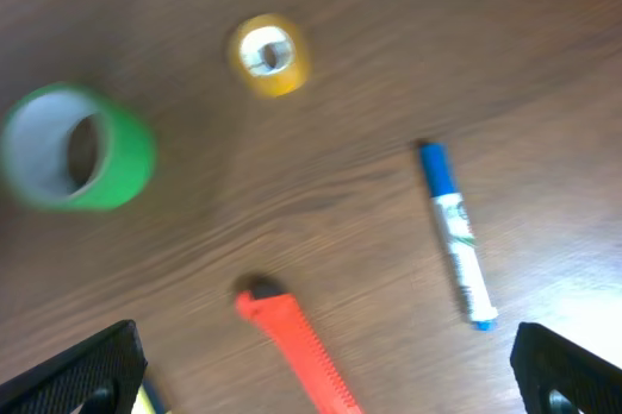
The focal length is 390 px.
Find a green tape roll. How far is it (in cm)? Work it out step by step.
Pixel: (43, 118)
Edges: (76, 86), (76, 208)
Size in the image = 208 - 86 = 122 px
Actual size ~ 8.9 cm
Depth = focal length * actual size / size in the image = 390 * 8.9 / 122 = 28.5 cm
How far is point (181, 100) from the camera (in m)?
0.32
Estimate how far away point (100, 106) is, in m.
0.27
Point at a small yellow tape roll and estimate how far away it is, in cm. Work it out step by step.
Pixel: (268, 52)
Edges: (249, 21), (291, 91)
Size in the image = sqrt((291 - 249)**2 + (91 - 21)**2) = 82 px
Actual size ~ 6.2 cm
Depth = focal length * actual size / size in the image = 390 * 6.2 / 82 = 29.5 cm
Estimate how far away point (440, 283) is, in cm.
29.1
